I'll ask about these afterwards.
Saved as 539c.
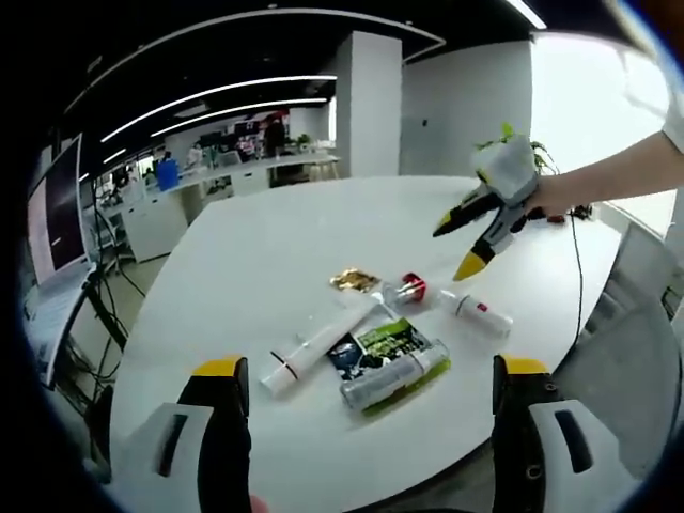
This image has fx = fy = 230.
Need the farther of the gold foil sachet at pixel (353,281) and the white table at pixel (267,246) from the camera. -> The white table
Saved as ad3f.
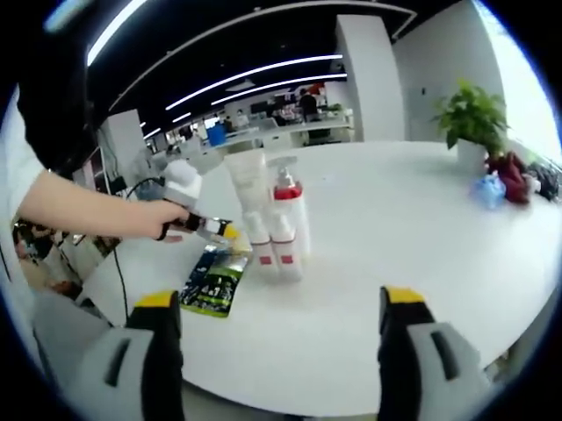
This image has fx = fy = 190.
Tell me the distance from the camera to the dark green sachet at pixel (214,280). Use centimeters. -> 28.9 cm
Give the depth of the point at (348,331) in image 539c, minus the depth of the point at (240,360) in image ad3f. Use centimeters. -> 12.2 cm
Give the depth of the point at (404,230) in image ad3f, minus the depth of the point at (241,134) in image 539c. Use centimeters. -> -345.0 cm
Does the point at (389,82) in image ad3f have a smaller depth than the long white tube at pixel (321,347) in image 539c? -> No
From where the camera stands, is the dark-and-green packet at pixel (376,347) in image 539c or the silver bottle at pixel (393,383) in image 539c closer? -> The silver bottle
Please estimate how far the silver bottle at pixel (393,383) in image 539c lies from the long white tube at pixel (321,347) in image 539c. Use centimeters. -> 9.3 cm
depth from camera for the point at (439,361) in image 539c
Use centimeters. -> 22.5 cm
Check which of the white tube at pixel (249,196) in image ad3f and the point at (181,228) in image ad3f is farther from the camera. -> The point at (181,228) in image ad3f
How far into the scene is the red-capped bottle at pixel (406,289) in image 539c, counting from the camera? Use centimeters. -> 32.0 cm
